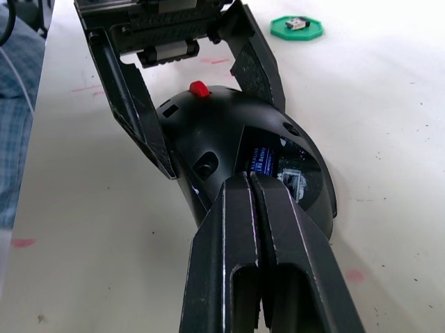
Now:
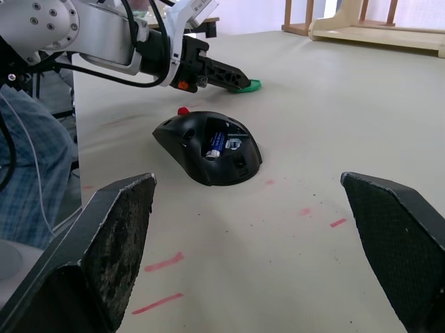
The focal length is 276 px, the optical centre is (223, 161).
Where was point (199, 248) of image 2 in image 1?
out of view
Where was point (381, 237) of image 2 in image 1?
on the gripper
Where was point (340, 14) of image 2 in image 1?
out of view
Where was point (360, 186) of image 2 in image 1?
on the gripper
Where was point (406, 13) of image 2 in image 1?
out of view
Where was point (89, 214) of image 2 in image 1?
on the gripper
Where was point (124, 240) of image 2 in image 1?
on the gripper
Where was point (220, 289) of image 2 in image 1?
out of view
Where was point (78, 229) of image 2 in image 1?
on the gripper
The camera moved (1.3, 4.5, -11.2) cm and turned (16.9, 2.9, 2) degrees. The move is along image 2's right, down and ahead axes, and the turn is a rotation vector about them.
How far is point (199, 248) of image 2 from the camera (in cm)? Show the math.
In image 1: out of view, so can't triangulate
Estimated depth ≈ 14.3 cm
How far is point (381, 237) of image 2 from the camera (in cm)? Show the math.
In image 1: it moves with the camera, so can't triangulate
Estimated depth ≈ 7.8 cm
